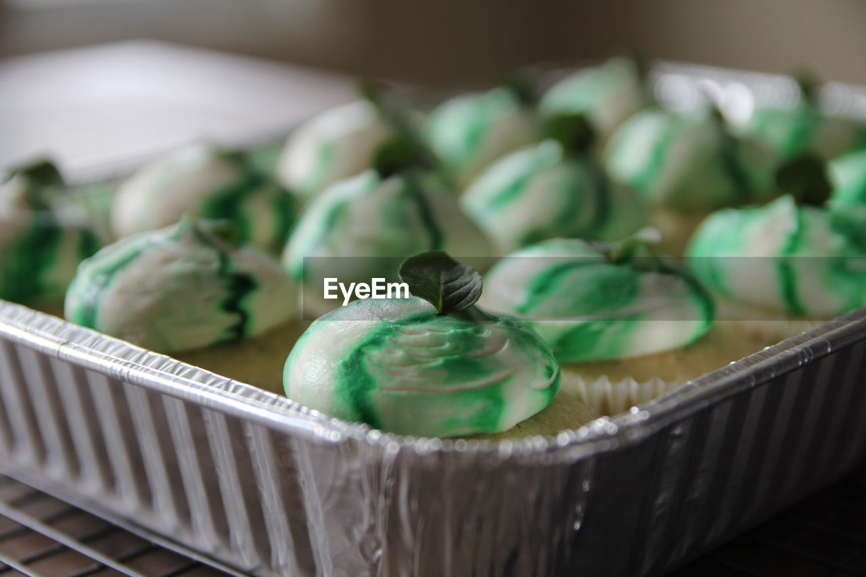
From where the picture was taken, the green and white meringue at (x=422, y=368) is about 10.9 inches away.
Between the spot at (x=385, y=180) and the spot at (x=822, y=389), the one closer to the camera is the spot at (x=822, y=389).
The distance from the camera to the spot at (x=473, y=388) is 10.8 inches.
